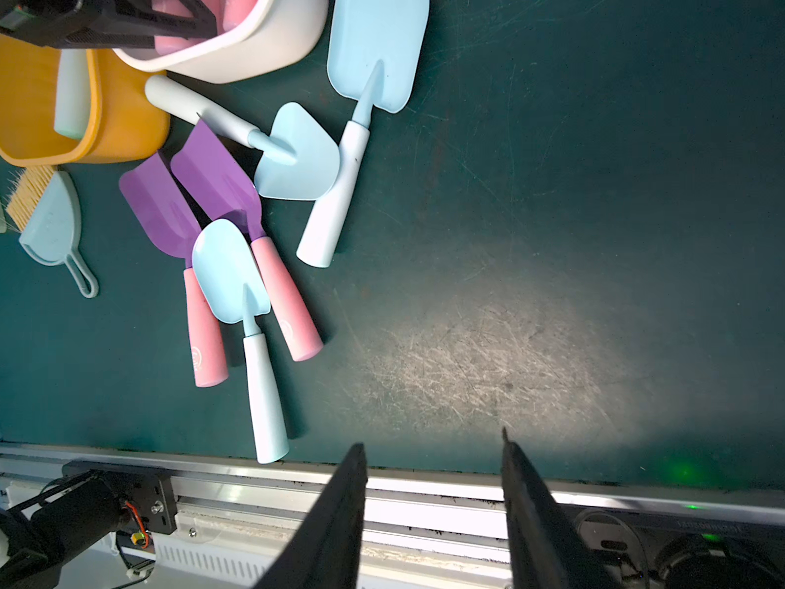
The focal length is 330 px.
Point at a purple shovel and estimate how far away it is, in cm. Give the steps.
Location: (148, 186)
Edges: (142, 163), (226, 377)
Size in the image = sqrt((226 - 142)^2 + (377 - 163)^2) = 230 px
Physical size ≈ 19.8 cm
Depth = focal length * physical size / size in the image = 330 * 19.8 / 230 = 28.4 cm
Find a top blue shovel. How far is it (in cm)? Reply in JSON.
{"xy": [379, 29], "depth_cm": 22.7}
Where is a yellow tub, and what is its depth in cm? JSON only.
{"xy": [126, 130], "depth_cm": 27.8}
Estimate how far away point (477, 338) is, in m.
0.24
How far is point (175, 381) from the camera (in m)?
0.35
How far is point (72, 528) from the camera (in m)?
0.35
